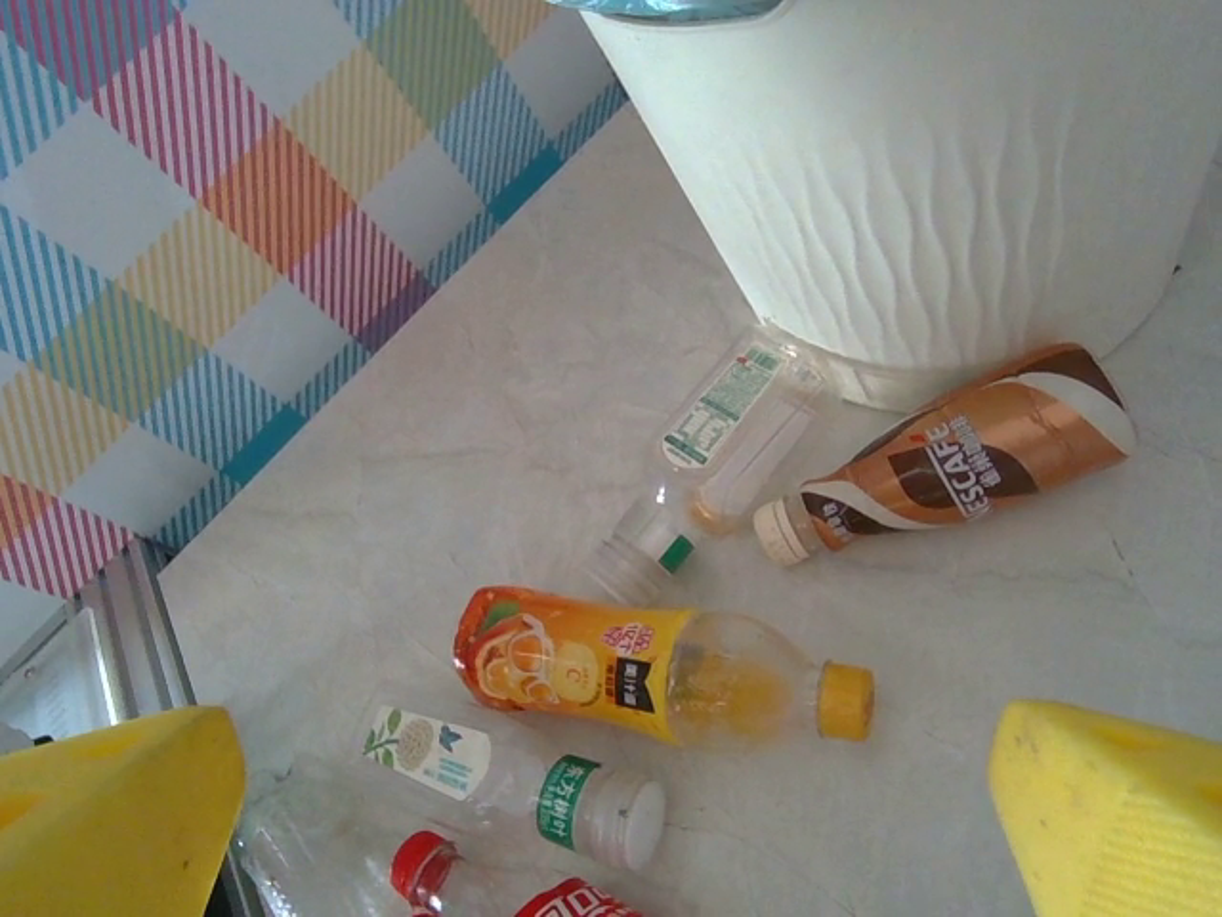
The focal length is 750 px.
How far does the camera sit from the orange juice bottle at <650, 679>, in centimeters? 32.7
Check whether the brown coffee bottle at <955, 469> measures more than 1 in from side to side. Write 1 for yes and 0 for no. 1
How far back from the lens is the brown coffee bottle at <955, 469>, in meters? 0.321
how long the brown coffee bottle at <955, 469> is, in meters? 0.162
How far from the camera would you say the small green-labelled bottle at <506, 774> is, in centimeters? 34.5
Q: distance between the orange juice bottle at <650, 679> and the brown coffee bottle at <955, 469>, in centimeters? 16.0
